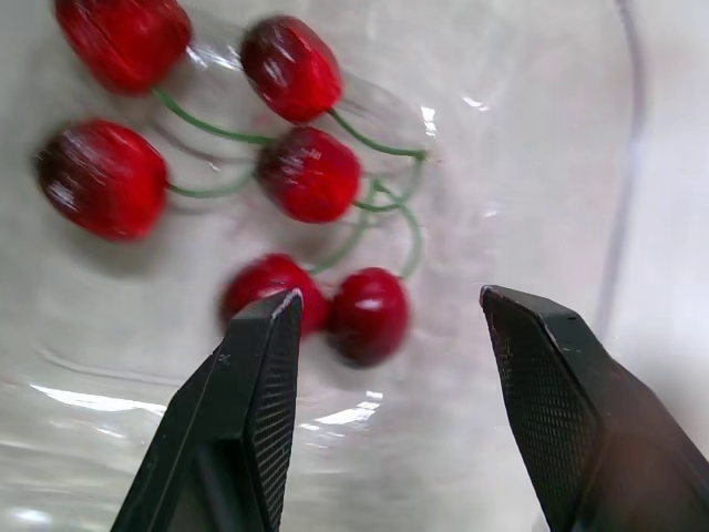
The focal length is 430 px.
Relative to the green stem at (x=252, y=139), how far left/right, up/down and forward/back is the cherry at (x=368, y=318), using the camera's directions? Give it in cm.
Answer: right: 3.6; down: 5.6; forward: 0.3
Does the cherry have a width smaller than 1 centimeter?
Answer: no
